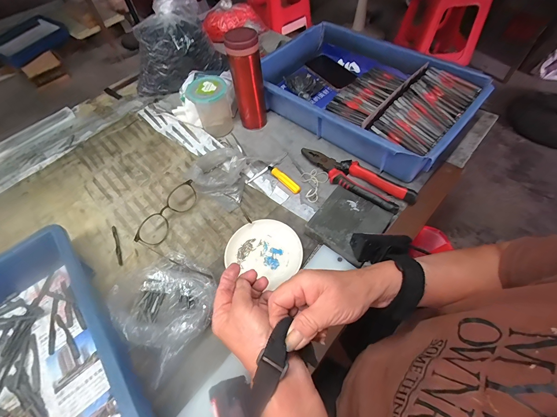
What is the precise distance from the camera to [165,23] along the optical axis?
64.2 cm

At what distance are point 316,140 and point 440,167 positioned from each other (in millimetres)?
243

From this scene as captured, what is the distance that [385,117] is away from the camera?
1.700 ft

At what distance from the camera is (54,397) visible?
1.156 ft

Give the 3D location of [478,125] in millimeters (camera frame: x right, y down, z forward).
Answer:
(417, -174, 578)

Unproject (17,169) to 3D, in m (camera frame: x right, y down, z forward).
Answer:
(-0.549, -0.082, 0.585)

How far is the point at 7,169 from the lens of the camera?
23.12 inches

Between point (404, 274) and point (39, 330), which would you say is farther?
point (39, 330)

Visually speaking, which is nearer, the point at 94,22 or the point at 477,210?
the point at 477,210

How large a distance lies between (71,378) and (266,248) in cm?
31.1

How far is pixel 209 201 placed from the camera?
0.517m

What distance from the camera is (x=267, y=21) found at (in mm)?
2064

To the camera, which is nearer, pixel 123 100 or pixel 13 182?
pixel 13 182

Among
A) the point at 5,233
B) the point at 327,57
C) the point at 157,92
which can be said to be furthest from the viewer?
the point at 327,57

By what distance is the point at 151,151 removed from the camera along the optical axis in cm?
60.3

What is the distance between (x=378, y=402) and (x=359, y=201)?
0.279 meters

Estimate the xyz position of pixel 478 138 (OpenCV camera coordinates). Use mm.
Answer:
(401, -140, 556)

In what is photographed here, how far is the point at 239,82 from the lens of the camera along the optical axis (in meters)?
0.541

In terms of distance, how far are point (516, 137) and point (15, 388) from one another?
199.5 cm

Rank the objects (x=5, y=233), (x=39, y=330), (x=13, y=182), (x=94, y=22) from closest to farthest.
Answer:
(x=39, y=330) → (x=5, y=233) → (x=13, y=182) → (x=94, y=22)

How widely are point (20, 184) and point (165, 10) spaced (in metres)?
0.492

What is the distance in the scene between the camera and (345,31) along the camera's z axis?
69.3cm

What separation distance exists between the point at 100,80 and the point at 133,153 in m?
1.996
